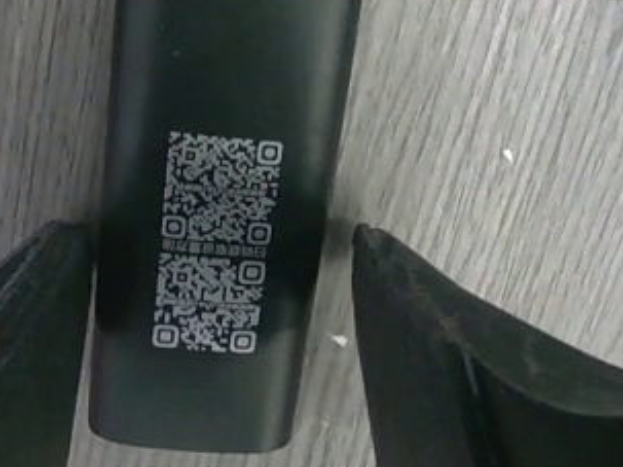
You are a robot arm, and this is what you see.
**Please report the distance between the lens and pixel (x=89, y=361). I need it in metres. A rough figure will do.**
0.16

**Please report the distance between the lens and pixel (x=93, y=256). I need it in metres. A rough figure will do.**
0.15

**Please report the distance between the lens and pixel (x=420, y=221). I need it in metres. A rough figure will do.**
0.16

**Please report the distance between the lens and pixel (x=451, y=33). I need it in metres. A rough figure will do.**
0.14

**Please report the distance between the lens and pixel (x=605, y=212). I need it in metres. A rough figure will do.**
0.16

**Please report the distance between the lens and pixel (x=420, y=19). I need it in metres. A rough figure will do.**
0.14

